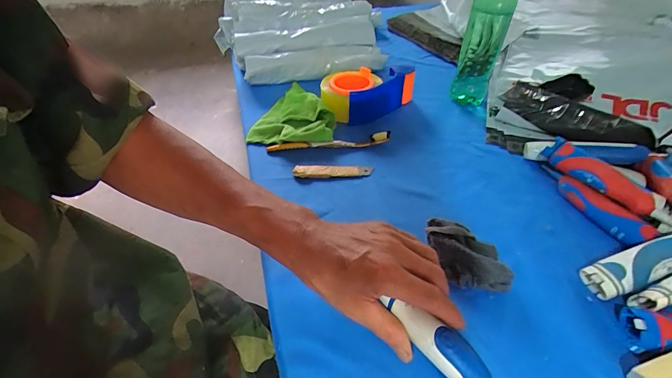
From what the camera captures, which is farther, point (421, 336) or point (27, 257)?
point (421, 336)

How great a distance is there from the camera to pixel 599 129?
1.604 ft

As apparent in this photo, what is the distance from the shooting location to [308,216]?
32.1cm

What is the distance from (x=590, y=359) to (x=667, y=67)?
53.4 centimetres

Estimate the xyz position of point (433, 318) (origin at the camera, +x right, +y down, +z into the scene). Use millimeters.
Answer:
(82, 108, 283)

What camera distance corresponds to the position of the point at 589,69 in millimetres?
612

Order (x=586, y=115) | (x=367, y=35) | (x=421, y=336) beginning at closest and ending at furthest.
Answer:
(x=421, y=336), (x=586, y=115), (x=367, y=35)

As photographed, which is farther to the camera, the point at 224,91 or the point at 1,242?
the point at 224,91

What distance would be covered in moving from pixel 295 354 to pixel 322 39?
583 mm

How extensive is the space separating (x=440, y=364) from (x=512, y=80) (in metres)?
0.543

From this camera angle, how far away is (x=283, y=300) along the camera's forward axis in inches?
13.24

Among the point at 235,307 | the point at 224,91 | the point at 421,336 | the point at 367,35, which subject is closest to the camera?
the point at 421,336

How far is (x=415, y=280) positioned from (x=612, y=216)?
28.5cm

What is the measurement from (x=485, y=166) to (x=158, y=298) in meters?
0.462

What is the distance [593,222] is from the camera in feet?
1.316

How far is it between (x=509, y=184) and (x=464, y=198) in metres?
0.073

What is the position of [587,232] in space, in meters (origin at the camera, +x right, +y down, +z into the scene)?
(0.294, 0.050, 0.395)

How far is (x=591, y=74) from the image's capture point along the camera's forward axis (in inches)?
23.59

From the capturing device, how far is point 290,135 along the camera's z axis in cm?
50.5

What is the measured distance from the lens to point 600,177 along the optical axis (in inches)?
16.00

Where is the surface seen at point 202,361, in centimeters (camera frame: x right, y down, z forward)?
(-14.6, 18.9, 37.0)

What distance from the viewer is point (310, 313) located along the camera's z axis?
325 millimetres

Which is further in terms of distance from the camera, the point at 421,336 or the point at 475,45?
the point at 475,45
